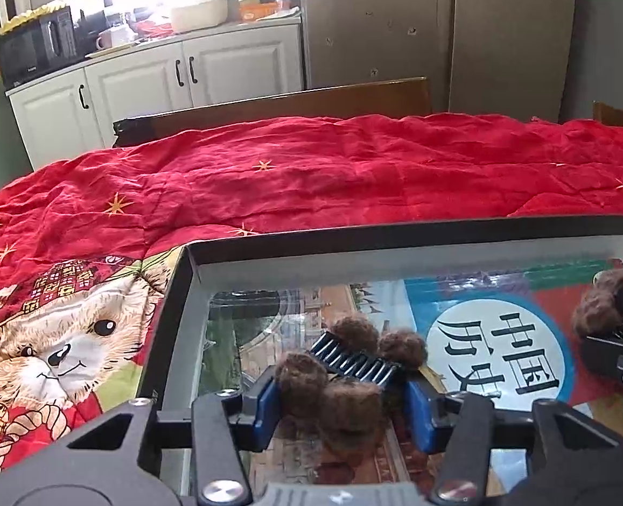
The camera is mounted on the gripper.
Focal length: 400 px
Which is at a greater distance from the camera, the red teddy-bear quilt near (x=293, y=180) or the shallow black tray near (x=422, y=240)?
Answer: the red teddy-bear quilt
Which is at a greater distance from the camera, the spot at (x=296, y=190) or the spot at (x=405, y=229)?
Answer: the spot at (x=296, y=190)
Which is at a greater distance from the camera, the spot at (x=446, y=252) or the spot at (x=18, y=247)?
Answer: the spot at (x=18, y=247)
Which is at a greater distance from the camera, the spot at (x=110, y=270) or the spot at (x=436, y=83)?
Answer: the spot at (x=436, y=83)
Looking at this photo, what's the depth of the spot at (x=123, y=213)? No need to be exact.
Answer: 308 mm
